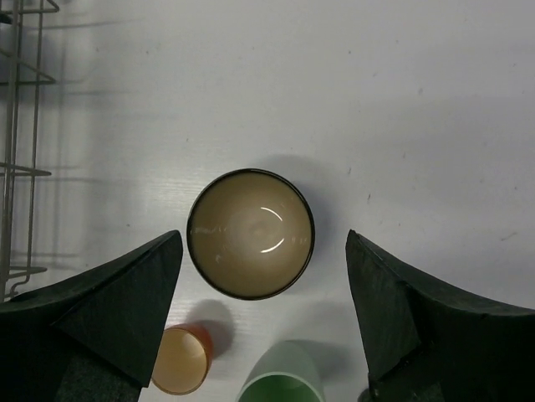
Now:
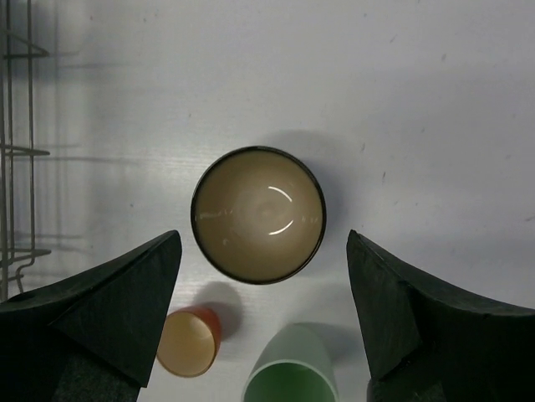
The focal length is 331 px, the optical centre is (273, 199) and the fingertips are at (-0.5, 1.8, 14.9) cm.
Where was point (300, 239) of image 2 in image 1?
[290, 258]
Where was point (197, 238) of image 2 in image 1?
[192, 254]
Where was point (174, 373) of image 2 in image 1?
[166, 390]
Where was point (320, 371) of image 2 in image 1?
[310, 384]
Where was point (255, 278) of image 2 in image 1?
[247, 294]
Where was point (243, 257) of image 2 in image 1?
[236, 274]
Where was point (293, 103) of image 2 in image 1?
[285, 130]
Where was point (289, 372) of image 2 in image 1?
[279, 389]
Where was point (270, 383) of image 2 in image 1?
[260, 399]
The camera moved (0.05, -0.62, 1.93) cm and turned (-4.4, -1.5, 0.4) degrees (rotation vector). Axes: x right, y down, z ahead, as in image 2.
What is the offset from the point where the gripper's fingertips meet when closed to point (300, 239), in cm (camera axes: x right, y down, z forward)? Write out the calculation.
Match in image 1: (290, 258)
Lens distortion: small
Corrected for the turn = (290, 258) rotated by (4.4, 1.5, -0.4) degrees = (299, 232)
Disparity in y = 232 - 239 = -7 px, too small to triangulate
Estimated depth ≈ 32.9 cm
Right of the camera = (x - centre x) × depth / focal length = (300 - 273) × 32.9 / 331 = 2.7 cm
Down from the camera = (y - centre y) × depth / focal length = (239 - 199) × 32.9 / 331 = 4.0 cm
Offset = (right, down, depth) - fingertips = (2.7, 4.0, 32.9) - (-0.5, 1.8, 14.9) = (3.2, 2.2, 18.0) cm
Between the fingers? no
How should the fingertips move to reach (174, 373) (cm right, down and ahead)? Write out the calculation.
Match in image 1: (166, 390)
Lens distortion: small
Corrected for the turn = (166, 390) rotated by (4.4, 1.5, -0.4) degrees = (181, 357)
Disparity in y = 357 - 373 = -16 px
Pixels from centre = 357 - 199 = 158 px
Depth = (focal length × move down - pixels from centre × move ahead) / disparity = (331 × (-0.62) - 158 × 1.93) / (-16) = (-205.22 - 304.94) / (-16) = -510.16 / (-16) = 31.9 cm
Right of the camera ≈ -9.7 cm
Down from the camera ≈ 16.9 cm
Offset = (right, down, depth) - fingertips = (-9.7, 16.9, 31.9) - (-0.5, 1.8, 14.9) = (-9.2, 15.1, 17.0) cm
Between the fingers? no
